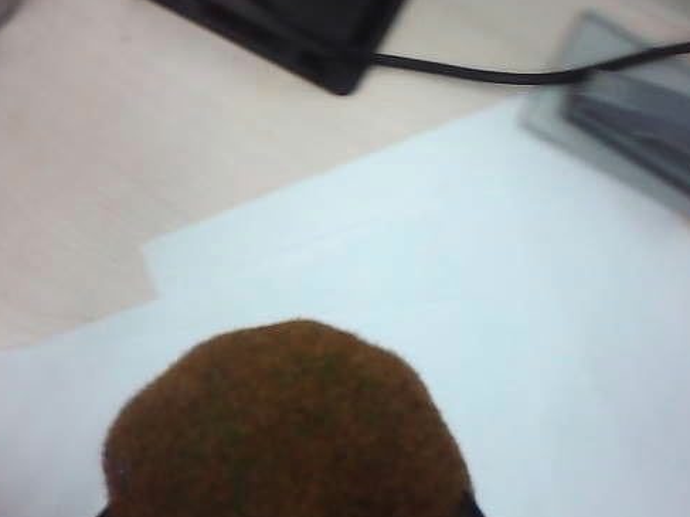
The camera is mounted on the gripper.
How far are the spot at pixel (285, 108) and the spot at pixel (651, 63) from each other, in inches? Return JSON.
=> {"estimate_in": 9.0}
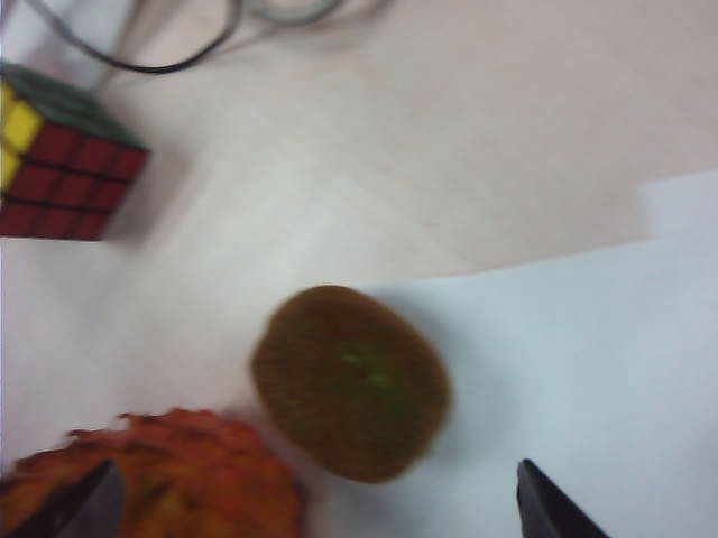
How far are the spot at pixel (548, 269) and the fuzzy matt kiwi at (352, 381) from each other, in inches? Return JSON.
=> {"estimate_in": 3.2}
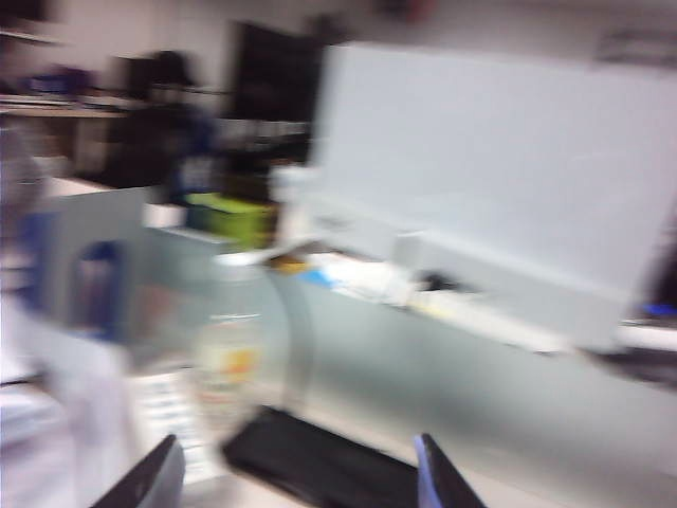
How far are the spot at pixel (146, 43) and the spot at pixel (234, 418) from each other, in inches? Return JSON.
=> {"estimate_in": 156.0}
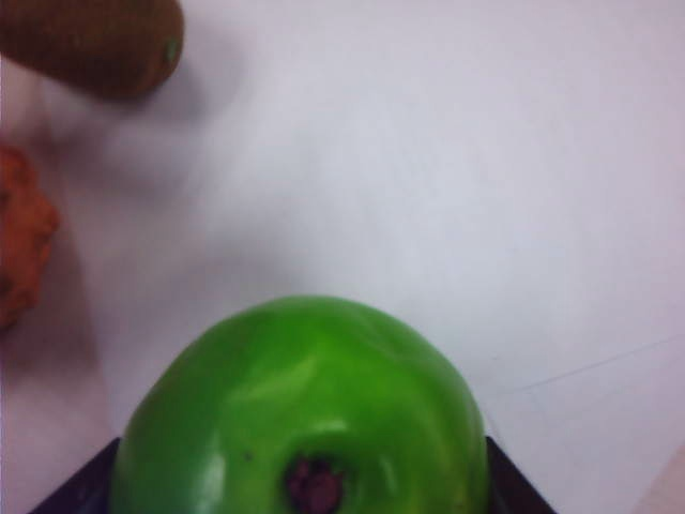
How far are the spot at pixel (211, 150) and the white desk at (428, 192) from each other, in inches? Return JSON.
=> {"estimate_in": 3.6}
